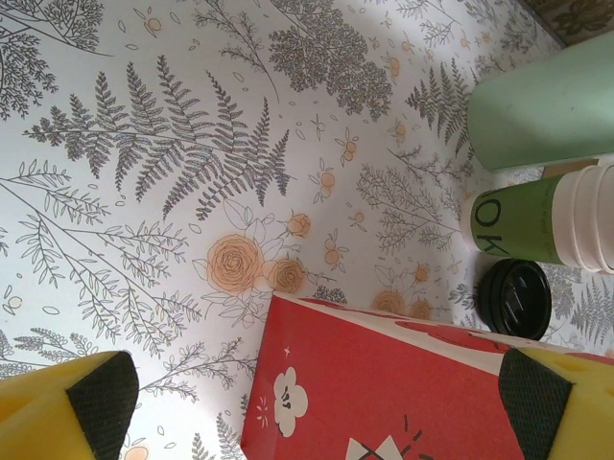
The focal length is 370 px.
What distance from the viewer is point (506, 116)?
0.364 metres

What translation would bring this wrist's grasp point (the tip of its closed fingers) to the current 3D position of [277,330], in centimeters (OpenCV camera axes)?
(-2.4, 3.2, 15.6)

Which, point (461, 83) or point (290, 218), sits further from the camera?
point (461, 83)

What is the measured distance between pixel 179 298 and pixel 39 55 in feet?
0.516

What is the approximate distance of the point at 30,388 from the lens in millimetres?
72

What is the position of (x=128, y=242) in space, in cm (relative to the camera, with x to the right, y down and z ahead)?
(-10.9, 0.7, 22.3)

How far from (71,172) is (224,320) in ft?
0.424

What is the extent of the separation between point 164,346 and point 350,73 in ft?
0.828

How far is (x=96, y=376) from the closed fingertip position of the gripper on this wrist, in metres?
0.050

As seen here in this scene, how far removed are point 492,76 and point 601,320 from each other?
405 mm

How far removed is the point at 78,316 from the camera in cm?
20.9

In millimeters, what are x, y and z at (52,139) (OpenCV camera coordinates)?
(-142, -50, 203)

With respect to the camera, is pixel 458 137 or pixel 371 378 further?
pixel 458 137

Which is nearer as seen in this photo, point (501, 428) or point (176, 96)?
point (501, 428)

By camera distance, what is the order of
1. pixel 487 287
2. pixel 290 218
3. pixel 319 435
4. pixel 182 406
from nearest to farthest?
1. pixel 319 435
2. pixel 182 406
3. pixel 290 218
4. pixel 487 287

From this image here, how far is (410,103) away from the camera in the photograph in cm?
34.8

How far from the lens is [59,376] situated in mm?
77

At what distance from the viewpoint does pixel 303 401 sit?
20.7cm

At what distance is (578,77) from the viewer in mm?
309

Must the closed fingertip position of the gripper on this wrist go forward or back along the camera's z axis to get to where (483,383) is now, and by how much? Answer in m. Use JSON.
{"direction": "forward", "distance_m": 0.033}

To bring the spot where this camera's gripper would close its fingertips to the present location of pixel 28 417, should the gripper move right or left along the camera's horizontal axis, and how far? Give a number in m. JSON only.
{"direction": "left", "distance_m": 0.049}

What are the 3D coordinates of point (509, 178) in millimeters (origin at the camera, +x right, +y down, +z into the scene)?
(230, -60, 428)

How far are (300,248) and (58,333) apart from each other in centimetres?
16.0

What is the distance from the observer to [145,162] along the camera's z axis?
0.749ft

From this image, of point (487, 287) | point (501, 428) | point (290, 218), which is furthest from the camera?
point (487, 287)

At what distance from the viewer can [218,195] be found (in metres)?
0.252

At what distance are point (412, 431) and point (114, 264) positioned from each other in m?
0.182
